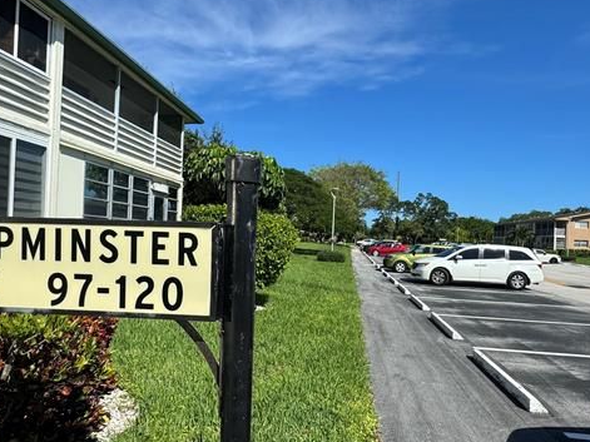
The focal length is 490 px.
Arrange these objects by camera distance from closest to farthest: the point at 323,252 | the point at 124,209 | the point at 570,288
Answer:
the point at 124,209 → the point at 570,288 → the point at 323,252

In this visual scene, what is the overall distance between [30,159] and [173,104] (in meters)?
7.05

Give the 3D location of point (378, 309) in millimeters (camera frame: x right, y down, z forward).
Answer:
(2015, 2125, 11346)

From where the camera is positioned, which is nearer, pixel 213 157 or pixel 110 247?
pixel 110 247

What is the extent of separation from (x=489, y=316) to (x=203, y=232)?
1077cm

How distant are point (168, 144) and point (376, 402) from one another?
13.7m

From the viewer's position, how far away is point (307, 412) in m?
4.25

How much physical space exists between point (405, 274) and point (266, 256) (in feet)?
47.6

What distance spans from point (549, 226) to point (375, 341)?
76.2 meters

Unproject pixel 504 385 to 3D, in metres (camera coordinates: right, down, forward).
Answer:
(2.42, 1.90, 5.40)

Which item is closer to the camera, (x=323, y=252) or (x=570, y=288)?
(x=570, y=288)

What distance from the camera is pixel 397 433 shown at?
161 inches

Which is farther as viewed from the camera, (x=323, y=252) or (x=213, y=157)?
(x=323, y=252)

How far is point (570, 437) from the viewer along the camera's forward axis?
4.10 meters

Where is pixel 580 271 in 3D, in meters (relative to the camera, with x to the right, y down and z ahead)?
(21.07, 3.72, 34.35)

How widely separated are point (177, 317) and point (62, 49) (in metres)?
10.6

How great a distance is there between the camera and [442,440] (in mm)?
4000

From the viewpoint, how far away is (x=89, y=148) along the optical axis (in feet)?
37.6

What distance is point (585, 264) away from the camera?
147 ft

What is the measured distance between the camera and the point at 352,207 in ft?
208

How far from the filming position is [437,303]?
13.0 metres

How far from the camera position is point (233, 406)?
1.64 metres

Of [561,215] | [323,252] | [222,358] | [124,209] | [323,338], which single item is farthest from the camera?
[561,215]
